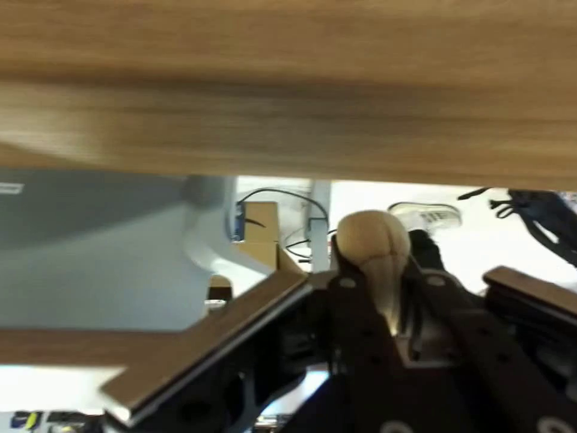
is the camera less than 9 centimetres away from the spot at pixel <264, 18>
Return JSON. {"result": false}
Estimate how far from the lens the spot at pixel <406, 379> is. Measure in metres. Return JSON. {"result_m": 0.081}
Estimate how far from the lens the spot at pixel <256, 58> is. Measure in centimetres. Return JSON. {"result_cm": 19.1}
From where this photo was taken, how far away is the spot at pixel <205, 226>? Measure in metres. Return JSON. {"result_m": 0.496}
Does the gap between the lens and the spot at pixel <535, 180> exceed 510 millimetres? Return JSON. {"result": false}
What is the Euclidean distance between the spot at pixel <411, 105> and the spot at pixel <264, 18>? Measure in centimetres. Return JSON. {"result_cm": 8.2}
